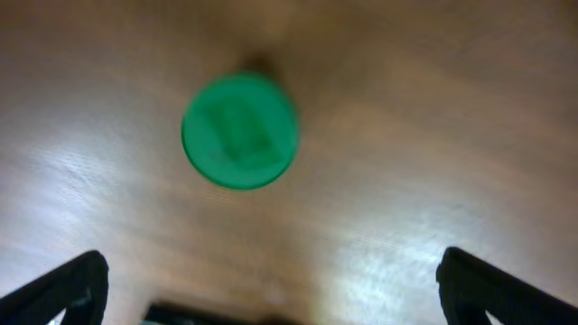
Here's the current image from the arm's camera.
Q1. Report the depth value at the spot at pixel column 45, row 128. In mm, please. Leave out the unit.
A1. 254

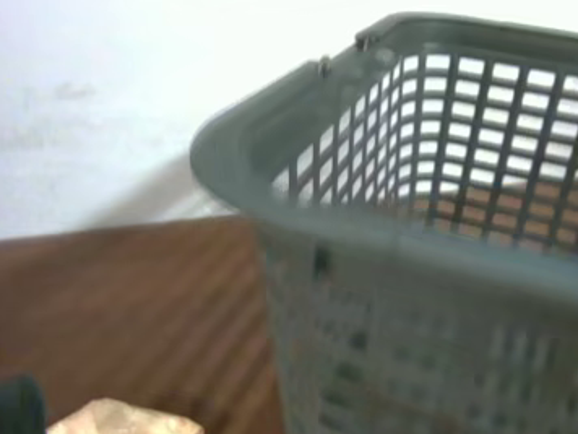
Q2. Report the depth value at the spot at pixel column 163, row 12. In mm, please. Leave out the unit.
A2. 575

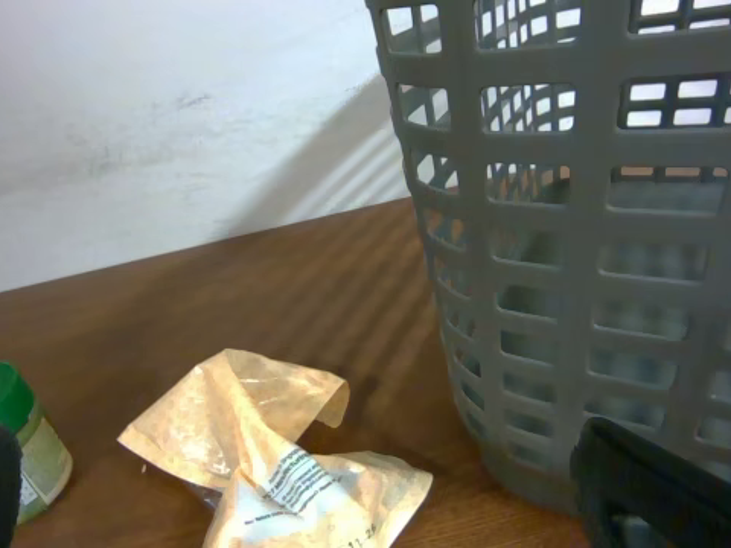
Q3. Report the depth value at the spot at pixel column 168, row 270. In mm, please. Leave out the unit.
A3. 564

